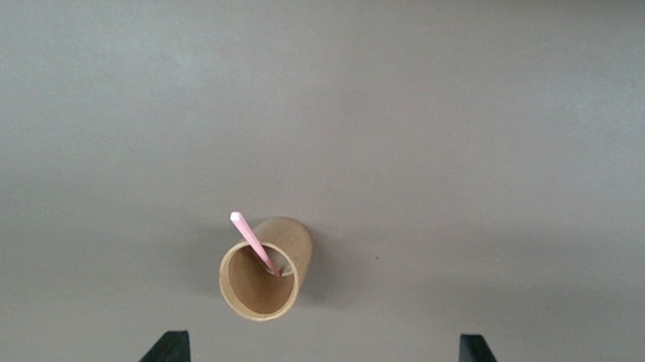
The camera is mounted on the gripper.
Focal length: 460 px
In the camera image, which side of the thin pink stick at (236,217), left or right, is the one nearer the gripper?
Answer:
right
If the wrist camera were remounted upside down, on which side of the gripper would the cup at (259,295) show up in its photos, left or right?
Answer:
right
